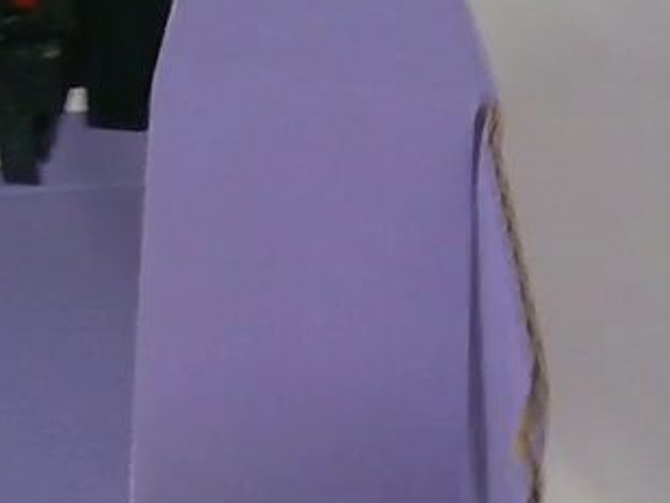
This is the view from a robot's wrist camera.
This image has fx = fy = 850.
The point at x=621, y=174 is how far from the camera? Give it in inches. -> 12.6 in.
Which is more close to camera, the point at x=593, y=246 or the point at x=120, y=161? -> The point at x=120, y=161.
Depth ordering question: the point at x=640, y=389 in front of the point at x=627, y=152 relative to the camera? -> Yes.
camera to the point at x=107, y=120 distance pls
Give it in inches. -> 8.6 in.
what is distance of the point at x=623, y=16 to the camera
Give it in inches. -> 14.1 in.
